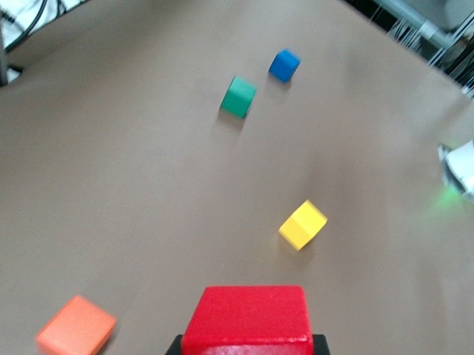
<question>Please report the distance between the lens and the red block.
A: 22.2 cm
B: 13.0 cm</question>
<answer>B</answer>
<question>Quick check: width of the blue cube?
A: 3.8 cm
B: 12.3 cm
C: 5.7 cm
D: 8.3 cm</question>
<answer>C</answer>
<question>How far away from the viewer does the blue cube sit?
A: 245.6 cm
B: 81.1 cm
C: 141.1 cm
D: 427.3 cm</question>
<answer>B</answer>
